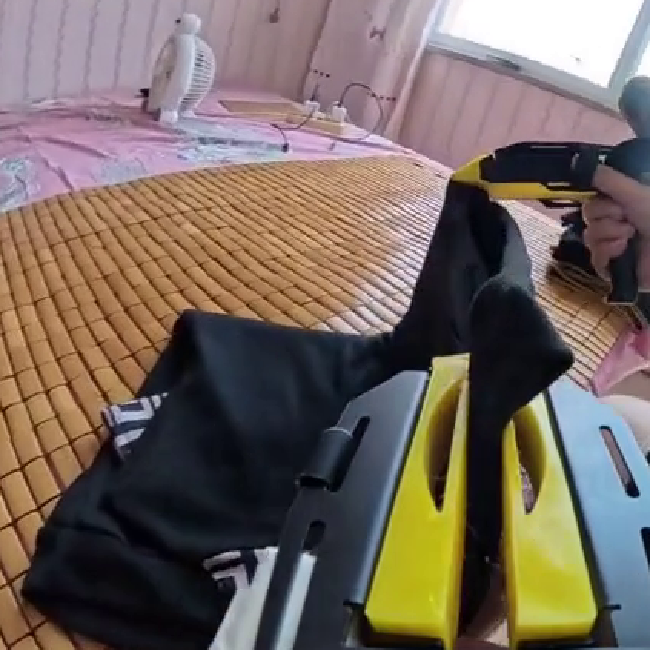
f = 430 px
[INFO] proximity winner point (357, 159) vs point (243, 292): point (243, 292)
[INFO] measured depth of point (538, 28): 148.5 centimetres
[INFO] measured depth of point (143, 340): 47.4 centimetres
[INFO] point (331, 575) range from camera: 6.7 centimetres
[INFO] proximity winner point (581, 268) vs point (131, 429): point (131, 429)
